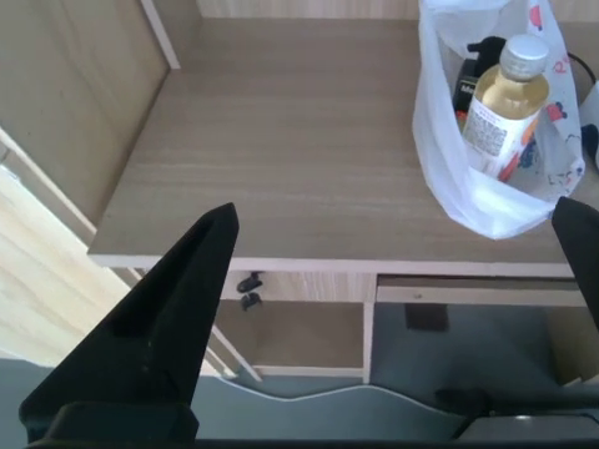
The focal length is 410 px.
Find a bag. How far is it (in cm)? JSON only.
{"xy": [498, 207], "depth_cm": 38.8}
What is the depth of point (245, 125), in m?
0.552
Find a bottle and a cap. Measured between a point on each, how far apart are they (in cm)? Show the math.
Bottle: pixel (512, 87), depth ≈ 37.3 cm
Cap: pixel (525, 50), depth ≈ 35.3 cm
Gap in the image plane ≈ 2.6 cm
Depth gap = 37.3 - 35.3 = 2.0 cm
Straight-line distance = √(gap in the image plane² + depth gap²) = √(2.6² + 2.0²) = 3.3 cm
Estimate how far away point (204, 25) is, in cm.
67.7
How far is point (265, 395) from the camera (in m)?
1.034
